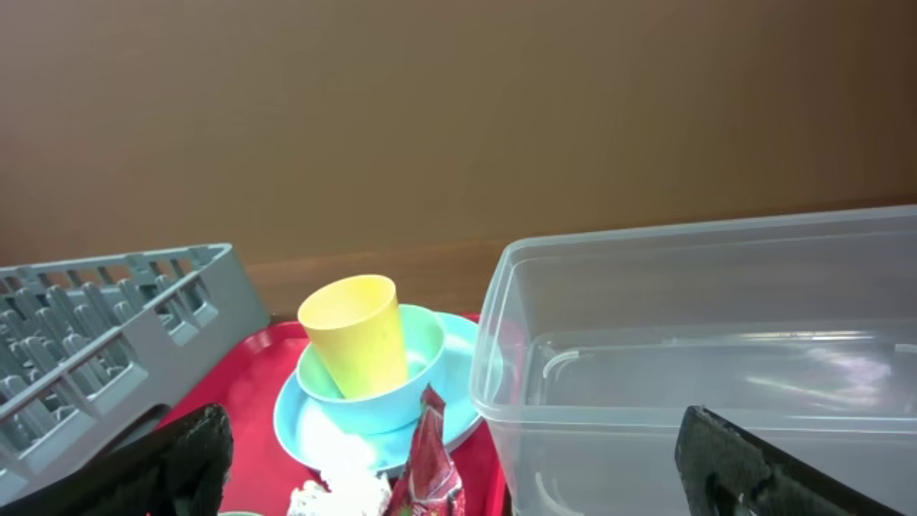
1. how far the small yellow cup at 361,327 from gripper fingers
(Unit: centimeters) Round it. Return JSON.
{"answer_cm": 23}
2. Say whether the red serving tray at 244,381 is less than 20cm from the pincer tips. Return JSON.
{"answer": false}
